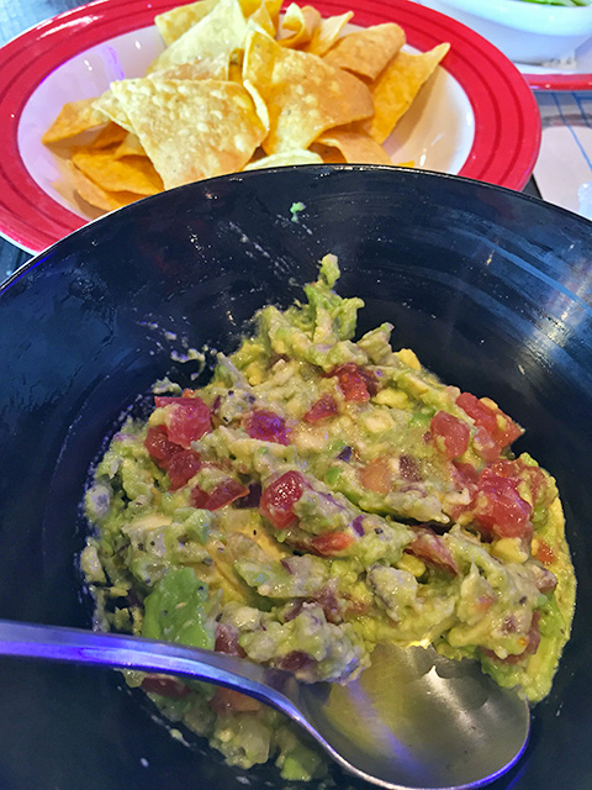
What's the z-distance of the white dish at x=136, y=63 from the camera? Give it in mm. ~398 millimetres
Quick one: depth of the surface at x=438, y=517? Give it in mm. ~228 millimetres
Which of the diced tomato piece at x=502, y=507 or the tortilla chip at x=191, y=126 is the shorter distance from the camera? The diced tomato piece
